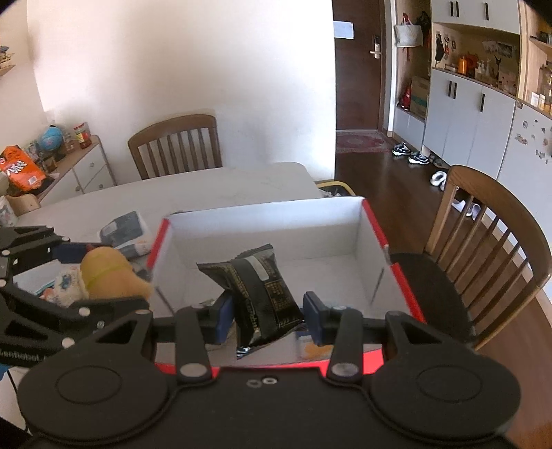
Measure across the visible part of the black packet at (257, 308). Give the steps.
Real size ≈ 5.3 cm
Edge pixels: (235, 257), (272, 342)
Size in pixels = sqrt((272 - 235)^2 + (342 - 257)^2) = 93 px
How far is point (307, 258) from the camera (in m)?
0.40
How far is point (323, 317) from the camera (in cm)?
10.2
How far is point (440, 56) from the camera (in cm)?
149.2
